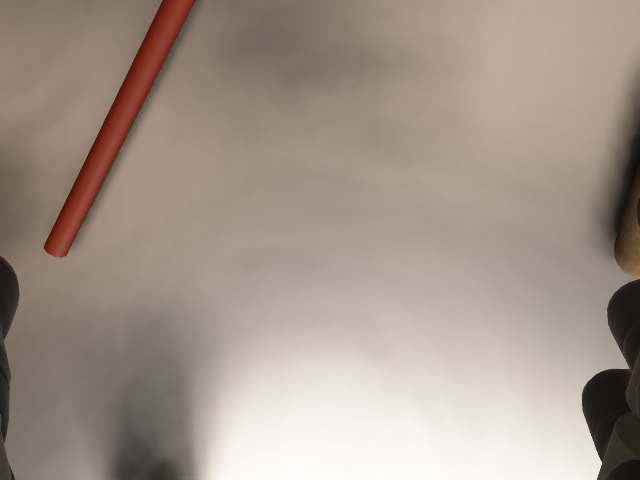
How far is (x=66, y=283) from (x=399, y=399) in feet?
0.771

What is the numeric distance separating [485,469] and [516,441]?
1.31 inches

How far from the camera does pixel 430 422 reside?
0.416 m

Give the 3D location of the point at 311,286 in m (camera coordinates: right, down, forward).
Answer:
(-0.005, 0.030, 0.370)

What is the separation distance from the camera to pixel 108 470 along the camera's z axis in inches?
17.01

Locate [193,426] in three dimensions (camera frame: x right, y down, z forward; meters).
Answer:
(-0.090, 0.133, 0.416)

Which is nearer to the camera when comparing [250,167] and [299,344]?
[250,167]

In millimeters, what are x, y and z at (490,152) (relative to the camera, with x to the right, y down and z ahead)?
(98, -50, 335)

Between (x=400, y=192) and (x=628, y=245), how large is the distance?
13.3cm

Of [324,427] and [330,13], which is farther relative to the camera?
[324,427]

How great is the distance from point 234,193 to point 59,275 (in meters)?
0.125

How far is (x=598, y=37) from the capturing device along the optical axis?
0.309 meters

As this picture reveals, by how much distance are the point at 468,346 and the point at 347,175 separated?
146 mm

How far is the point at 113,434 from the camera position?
418 millimetres

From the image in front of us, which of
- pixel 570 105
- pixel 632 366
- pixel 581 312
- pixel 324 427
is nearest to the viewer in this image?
pixel 632 366

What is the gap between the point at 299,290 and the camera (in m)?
0.371

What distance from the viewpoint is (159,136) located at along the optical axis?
1.079 ft

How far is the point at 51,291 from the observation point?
1.212 feet

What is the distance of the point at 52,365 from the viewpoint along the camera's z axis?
0.393 m

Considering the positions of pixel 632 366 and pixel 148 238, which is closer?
pixel 632 366

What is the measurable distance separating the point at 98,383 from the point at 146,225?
0.126 m

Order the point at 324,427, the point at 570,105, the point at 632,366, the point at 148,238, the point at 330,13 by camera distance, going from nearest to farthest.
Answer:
the point at 632,366 → the point at 330,13 → the point at 570,105 → the point at 148,238 → the point at 324,427

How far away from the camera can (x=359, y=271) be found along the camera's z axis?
0.366m
